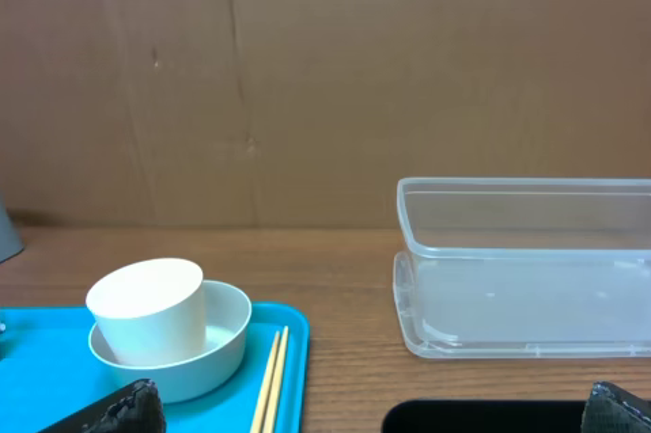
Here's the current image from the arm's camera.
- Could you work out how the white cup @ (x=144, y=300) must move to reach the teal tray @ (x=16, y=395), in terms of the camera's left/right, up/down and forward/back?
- Left by 4.5 in, down by 3.1 in, forward by 1.0 in
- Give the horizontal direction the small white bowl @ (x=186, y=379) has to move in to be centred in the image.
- Right
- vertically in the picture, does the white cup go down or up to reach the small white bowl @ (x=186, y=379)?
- Down
